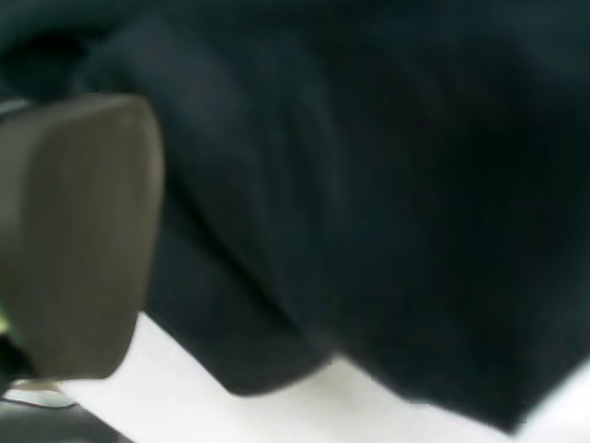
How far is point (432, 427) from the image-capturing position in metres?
0.183

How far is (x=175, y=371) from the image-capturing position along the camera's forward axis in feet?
0.954

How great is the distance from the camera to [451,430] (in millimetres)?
177

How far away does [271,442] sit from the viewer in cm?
24.4

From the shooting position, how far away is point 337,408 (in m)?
0.214
